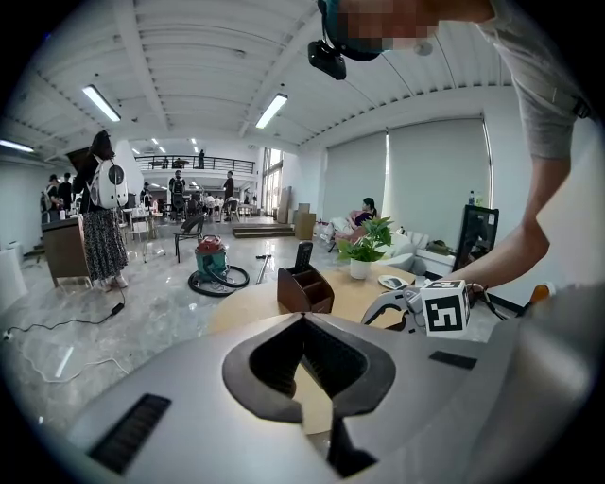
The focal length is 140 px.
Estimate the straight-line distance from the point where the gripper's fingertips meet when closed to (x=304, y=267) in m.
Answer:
0.33

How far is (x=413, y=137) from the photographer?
5.758 feet

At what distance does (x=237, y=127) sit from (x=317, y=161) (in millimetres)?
2281

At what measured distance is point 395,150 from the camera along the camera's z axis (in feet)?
6.82

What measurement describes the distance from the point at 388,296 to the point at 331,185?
3.71 m

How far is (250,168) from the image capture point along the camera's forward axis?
4930 millimetres

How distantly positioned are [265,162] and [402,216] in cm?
498.0

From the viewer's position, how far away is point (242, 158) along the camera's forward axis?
15.374 ft

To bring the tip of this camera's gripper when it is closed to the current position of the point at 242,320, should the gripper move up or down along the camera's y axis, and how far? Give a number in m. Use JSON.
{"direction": "down", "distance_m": 0.158}

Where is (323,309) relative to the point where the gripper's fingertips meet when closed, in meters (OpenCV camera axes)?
(0.057, 0.133, 0.268)

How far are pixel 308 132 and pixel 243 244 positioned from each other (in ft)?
10.87

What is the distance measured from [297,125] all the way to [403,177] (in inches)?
105.58

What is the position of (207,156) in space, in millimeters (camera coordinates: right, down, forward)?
(-3660, -3432, 4497)

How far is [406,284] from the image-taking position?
1.908ft

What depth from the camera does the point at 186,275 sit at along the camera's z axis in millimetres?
1349

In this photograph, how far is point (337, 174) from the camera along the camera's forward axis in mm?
3319

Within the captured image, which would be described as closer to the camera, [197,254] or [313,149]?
[197,254]

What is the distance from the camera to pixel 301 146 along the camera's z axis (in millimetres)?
3935

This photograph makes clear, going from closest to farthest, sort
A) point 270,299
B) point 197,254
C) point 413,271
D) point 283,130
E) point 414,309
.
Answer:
point 414,309 < point 270,299 < point 197,254 < point 413,271 < point 283,130

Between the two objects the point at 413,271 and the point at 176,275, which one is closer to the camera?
the point at 176,275

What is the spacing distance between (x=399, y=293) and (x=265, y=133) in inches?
178.35

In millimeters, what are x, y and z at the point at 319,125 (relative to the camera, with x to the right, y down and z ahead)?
(438, -2851, 2834)

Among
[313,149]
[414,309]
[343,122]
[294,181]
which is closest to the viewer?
[414,309]

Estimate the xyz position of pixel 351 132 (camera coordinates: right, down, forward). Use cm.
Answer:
(108.7, -239.7, 252.8)

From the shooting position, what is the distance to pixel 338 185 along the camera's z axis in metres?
3.32

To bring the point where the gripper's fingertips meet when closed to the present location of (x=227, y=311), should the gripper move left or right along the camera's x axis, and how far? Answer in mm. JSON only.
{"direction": "left", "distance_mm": 225}

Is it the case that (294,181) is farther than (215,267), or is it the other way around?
(294,181)
